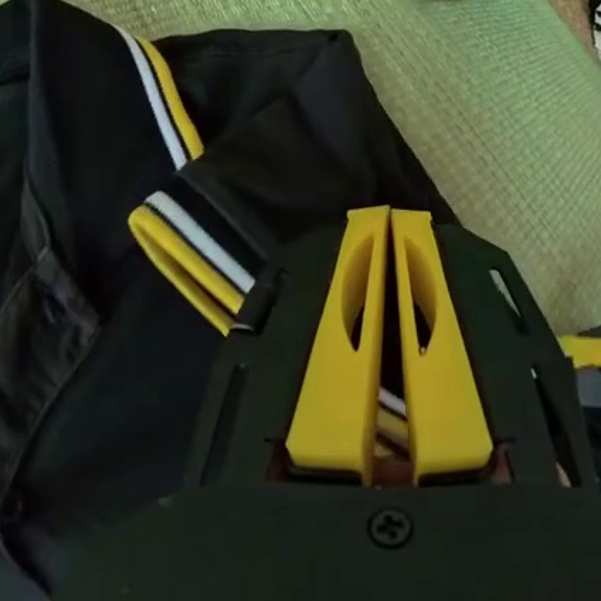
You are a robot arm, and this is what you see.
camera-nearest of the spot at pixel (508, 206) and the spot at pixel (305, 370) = the spot at pixel (305, 370)
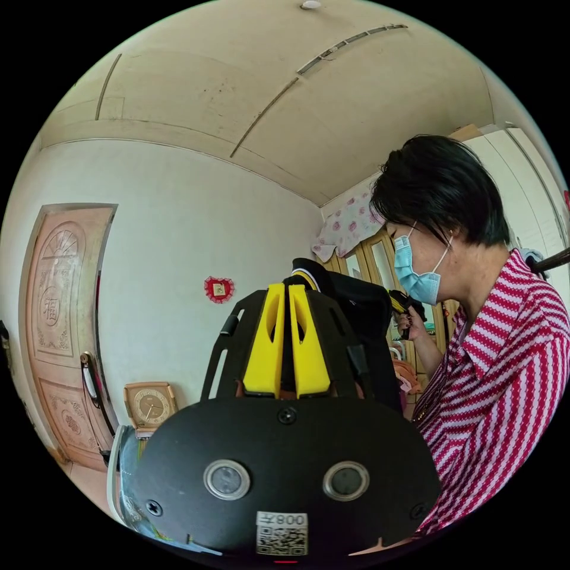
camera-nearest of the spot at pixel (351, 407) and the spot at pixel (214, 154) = the spot at pixel (351, 407)
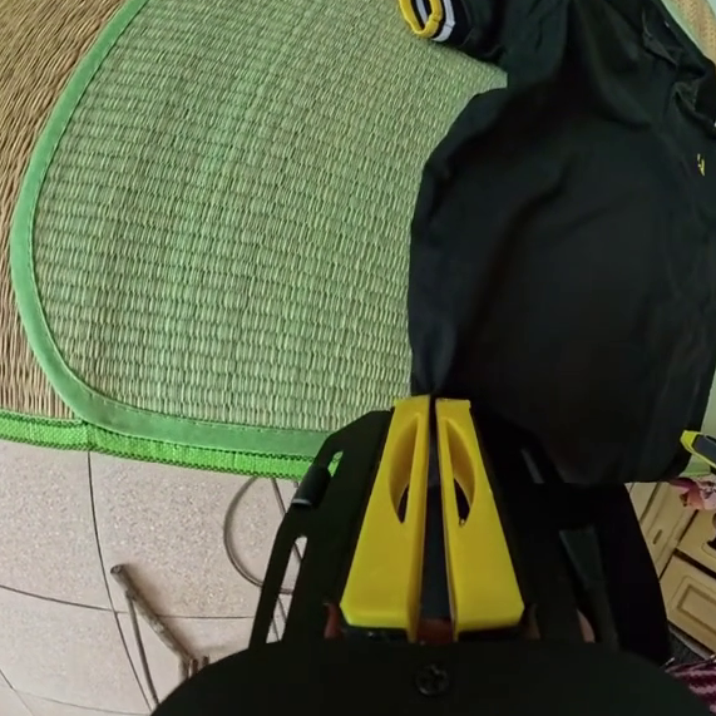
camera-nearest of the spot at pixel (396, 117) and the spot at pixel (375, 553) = the spot at pixel (375, 553)
